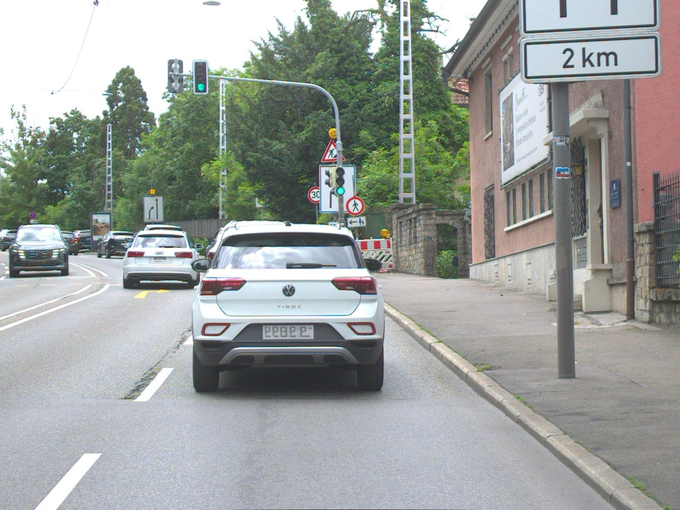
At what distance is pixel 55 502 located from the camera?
26.3ft

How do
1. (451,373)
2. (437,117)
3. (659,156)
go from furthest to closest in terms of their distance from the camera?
(437,117) → (659,156) → (451,373)

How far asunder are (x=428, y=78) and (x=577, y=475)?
1834 inches

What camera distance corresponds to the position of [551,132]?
27.8 metres

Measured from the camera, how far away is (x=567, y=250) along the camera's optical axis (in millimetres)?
26361

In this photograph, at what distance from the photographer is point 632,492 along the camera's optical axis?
783cm

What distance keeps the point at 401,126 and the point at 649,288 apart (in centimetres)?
3520

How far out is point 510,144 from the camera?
33538mm

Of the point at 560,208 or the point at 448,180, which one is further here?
the point at 448,180

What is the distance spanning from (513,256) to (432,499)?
81.0ft

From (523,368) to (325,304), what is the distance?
9.72 ft

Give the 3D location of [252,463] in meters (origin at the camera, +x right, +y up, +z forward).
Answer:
(-0.57, -1.34, 9.46)

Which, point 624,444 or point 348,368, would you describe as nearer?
point 624,444

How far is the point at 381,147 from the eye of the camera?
180 ft

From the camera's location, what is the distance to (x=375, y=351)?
12510 millimetres

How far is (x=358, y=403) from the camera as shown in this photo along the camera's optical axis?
12688 millimetres

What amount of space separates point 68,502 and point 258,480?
121cm

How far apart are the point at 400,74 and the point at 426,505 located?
4792 cm

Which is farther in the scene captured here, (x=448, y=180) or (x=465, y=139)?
(x=465, y=139)

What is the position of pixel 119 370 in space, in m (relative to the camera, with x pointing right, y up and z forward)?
(-2.35, -1.22, 15.51)

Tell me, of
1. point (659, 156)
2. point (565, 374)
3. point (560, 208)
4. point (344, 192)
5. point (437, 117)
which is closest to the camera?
point (565, 374)

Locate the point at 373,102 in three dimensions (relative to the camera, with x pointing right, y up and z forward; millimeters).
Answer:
(1271, 5711, 54986)

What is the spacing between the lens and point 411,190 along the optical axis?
164ft
